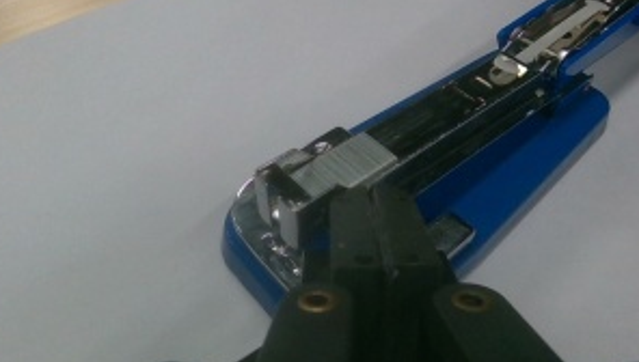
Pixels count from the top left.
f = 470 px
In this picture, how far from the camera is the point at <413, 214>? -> 85 mm
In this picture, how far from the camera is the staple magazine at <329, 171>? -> 90 mm
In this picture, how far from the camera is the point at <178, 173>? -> 155 mm
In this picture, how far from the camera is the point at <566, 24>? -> 150 mm
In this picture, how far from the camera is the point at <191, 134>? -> 167 mm
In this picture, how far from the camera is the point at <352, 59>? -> 195 mm
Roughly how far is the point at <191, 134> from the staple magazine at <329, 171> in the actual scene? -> 92 mm
